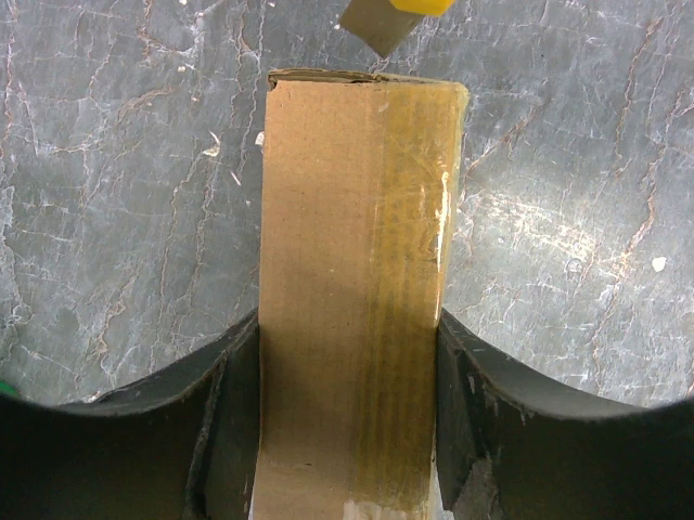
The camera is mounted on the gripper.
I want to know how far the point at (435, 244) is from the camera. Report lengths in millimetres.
Maybe 115 mm.

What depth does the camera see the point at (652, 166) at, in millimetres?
It's 202 mm away.

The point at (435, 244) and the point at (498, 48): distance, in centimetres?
Straight line: 13.6 cm.

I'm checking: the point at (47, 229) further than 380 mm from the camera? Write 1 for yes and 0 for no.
0

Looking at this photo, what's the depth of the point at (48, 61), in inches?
Roughly 8.1 in from the viewpoint.

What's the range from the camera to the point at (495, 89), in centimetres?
20.1 cm, roughly.

